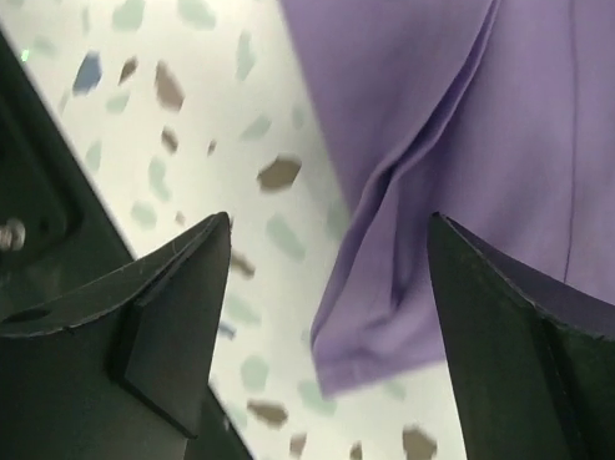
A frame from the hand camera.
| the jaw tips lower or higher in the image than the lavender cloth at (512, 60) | lower |
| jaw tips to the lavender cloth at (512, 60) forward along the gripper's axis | 5.1 centimeters |
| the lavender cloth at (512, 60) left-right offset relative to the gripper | 6.2 centimeters to the right |
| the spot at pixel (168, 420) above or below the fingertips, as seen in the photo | below |
